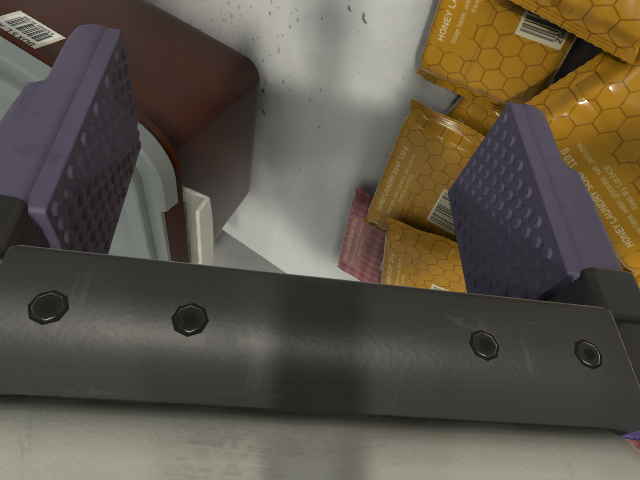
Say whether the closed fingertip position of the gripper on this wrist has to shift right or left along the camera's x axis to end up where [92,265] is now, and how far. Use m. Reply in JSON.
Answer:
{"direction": "left", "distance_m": 0.030}

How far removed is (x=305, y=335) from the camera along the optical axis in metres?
0.065

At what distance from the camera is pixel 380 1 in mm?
268

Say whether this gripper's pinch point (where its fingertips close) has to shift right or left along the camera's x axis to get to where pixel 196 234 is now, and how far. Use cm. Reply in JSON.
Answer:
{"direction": "left", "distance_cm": 8.8}

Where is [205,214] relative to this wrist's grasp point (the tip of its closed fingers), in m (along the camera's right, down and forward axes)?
(-0.073, 0.015, 0.176)

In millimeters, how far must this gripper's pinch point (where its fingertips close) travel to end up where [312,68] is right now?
217

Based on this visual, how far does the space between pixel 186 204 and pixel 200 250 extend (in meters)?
0.036

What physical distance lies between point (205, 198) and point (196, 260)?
0.084 metres

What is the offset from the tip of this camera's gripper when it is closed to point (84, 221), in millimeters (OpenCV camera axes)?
(-46, 28, -33)

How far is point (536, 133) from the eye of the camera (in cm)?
11.3

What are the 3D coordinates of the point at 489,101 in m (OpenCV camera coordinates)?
(0.092, -0.075, 0.252)

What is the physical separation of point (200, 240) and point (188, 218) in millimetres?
19

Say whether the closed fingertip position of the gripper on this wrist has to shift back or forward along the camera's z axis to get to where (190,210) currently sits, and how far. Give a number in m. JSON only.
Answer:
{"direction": "forward", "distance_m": 0.187}

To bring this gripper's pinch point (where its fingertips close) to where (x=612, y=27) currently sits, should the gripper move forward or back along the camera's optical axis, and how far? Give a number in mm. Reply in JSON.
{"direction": "forward", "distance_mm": 56}

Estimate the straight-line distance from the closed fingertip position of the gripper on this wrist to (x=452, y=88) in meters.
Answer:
0.161

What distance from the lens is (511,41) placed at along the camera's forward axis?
0.223 m

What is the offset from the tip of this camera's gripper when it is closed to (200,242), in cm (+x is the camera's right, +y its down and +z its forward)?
(-8.1, 3.3, 19.1)

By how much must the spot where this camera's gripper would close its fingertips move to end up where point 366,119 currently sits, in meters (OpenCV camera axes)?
(0.035, -0.054, 0.202)

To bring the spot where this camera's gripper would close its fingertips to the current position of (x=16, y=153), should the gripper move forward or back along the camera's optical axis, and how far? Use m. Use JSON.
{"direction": "back", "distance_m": 0.049}

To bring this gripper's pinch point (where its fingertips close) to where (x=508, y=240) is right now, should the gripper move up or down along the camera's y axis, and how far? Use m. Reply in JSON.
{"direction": "down", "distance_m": 0.032}
